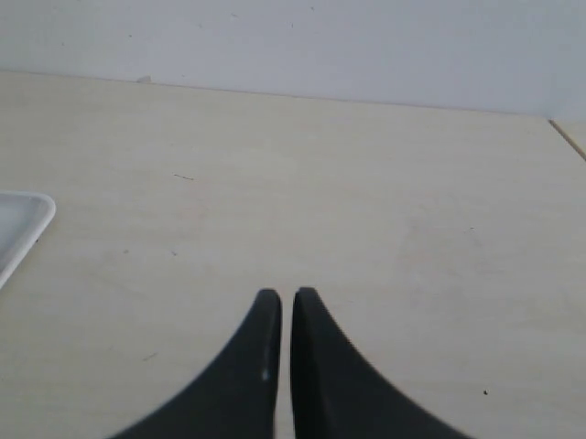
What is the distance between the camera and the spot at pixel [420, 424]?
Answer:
6.2 cm.
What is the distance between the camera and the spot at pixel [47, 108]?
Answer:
57.8 cm.
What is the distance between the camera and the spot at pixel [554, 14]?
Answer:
58.0 cm.
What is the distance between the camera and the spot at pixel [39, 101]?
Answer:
59.4 cm.
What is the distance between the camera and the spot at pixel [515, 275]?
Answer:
38.7 cm.
